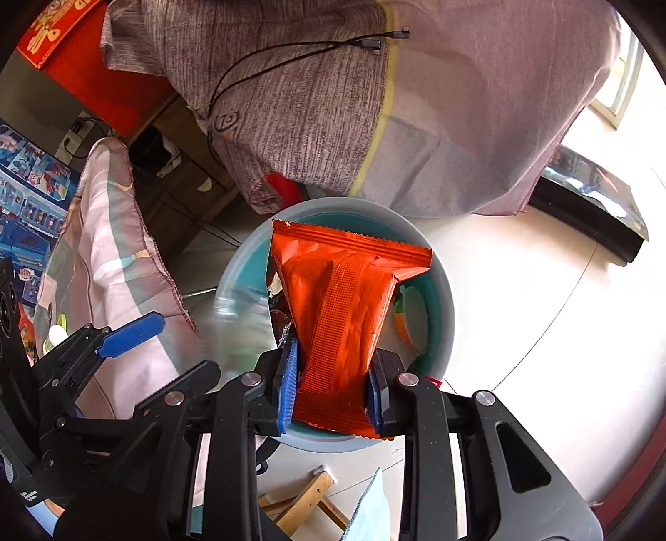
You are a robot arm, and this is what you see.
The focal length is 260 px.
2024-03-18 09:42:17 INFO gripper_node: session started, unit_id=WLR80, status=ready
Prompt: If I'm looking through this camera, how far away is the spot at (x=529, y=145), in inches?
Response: 8.3 in

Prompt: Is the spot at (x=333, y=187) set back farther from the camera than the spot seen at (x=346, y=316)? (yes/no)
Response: Yes

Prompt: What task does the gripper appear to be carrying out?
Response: It is holding a shiny packet over a round bin, seemingly to drop it in or lift it out.

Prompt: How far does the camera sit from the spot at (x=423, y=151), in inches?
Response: 11.1 in

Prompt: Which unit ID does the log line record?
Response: The log line records the unit ID WLR80.

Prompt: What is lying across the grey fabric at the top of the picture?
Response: A thin black cable

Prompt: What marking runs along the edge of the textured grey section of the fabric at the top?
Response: A yellow stripe

